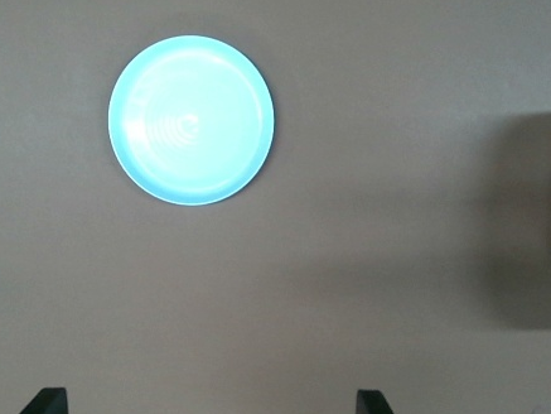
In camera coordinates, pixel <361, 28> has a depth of 22.1 inches.
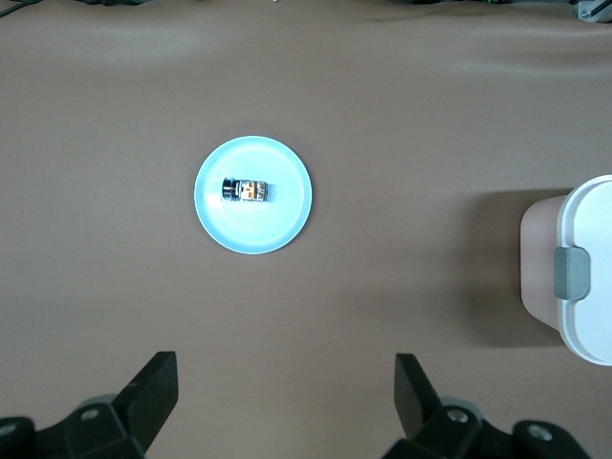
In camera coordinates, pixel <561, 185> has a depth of 23.5 inches.
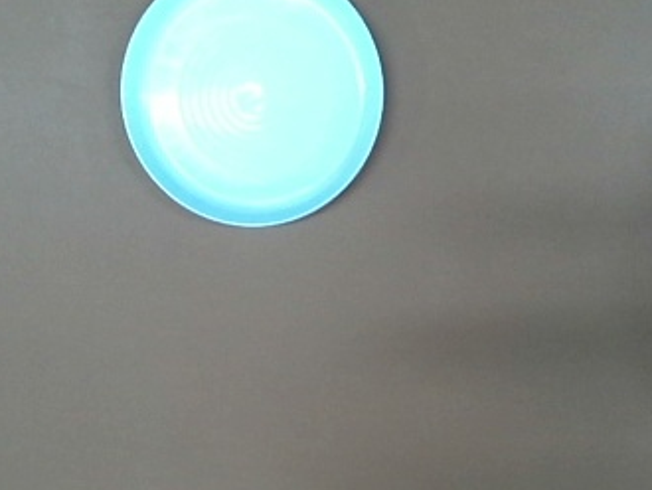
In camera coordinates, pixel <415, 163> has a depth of 22.2 inches.
